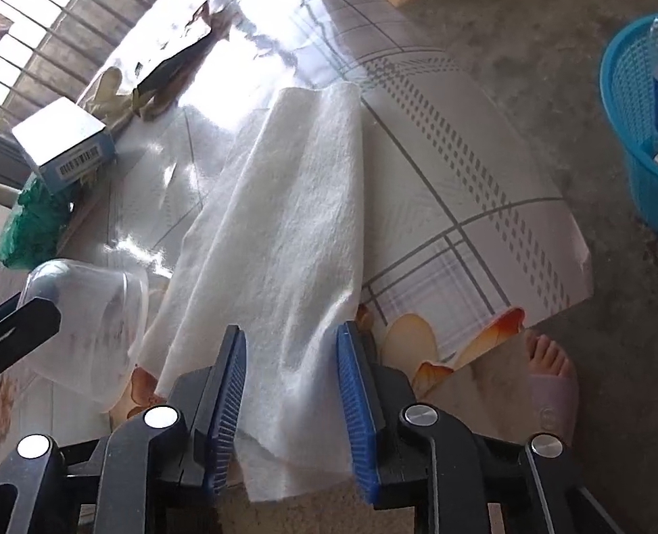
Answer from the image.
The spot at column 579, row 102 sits 0.569 m from the camera.
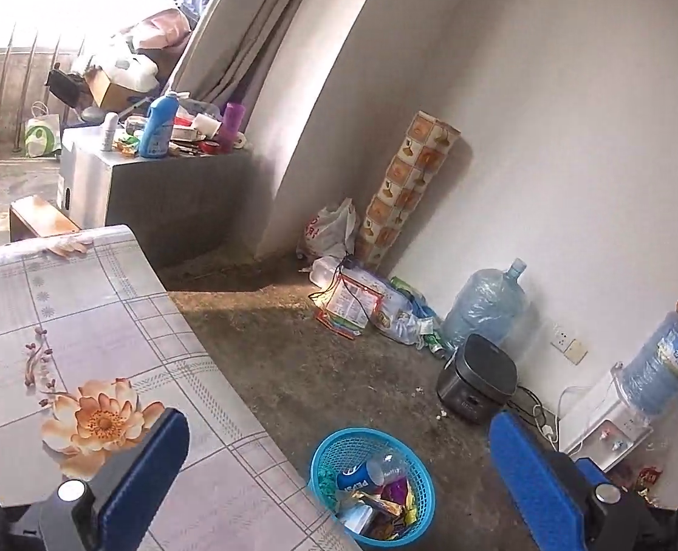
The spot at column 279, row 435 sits 0.846 m from the camera.
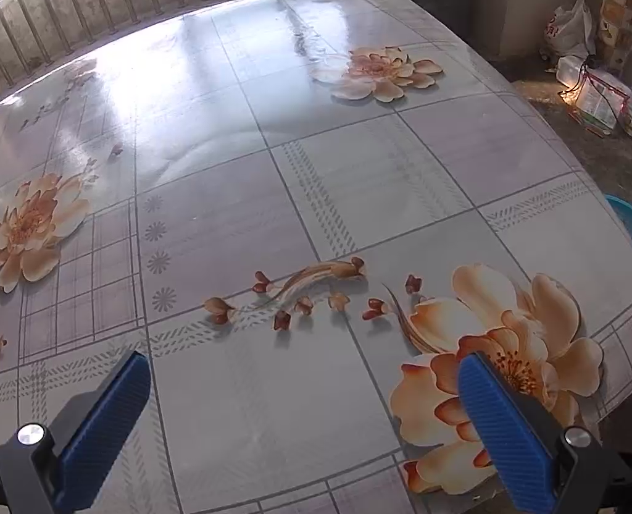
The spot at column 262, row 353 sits 0.175 m from the camera.
